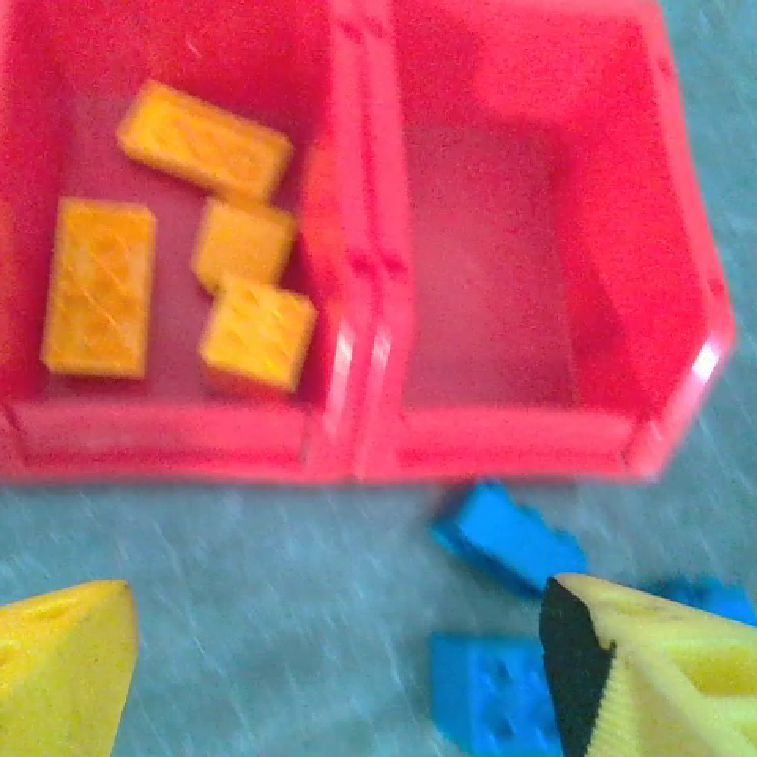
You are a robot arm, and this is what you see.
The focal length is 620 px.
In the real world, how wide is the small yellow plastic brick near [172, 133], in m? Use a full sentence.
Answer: The span of the small yellow plastic brick near [172, 133] from edge to edge is 0.034 meters.
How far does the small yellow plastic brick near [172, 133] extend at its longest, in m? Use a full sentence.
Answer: The length of the small yellow plastic brick near [172, 133] is about 0.068 meters.
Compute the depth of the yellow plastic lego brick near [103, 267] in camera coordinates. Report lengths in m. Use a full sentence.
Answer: The camera is separated from the yellow plastic lego brick near [103, 267] by 0.224 meters.
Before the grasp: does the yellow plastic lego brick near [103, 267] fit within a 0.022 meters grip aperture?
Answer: No
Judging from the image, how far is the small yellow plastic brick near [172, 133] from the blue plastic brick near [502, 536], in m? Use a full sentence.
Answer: The 3D distance between the small yellow plastic brick near [172, 133] and the blue plastic brick near [502, 536] comes to 0.205 meters.
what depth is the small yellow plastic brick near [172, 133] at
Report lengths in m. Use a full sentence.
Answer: From where the picture was taken, the small yellow plastic brick near [172, 133] is about 0.256 meters away.
